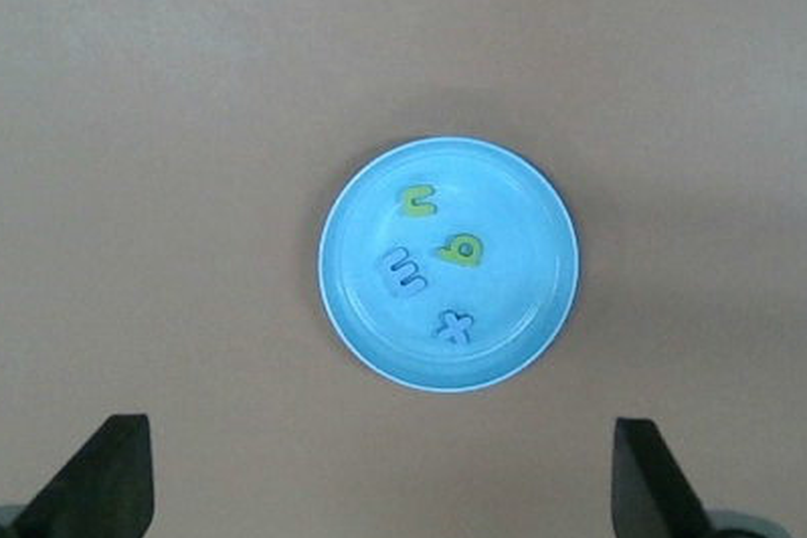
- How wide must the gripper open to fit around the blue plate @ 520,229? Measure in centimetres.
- Roughly 20.2 cm.
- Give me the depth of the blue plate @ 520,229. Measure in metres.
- Estimated at 0.624 m.
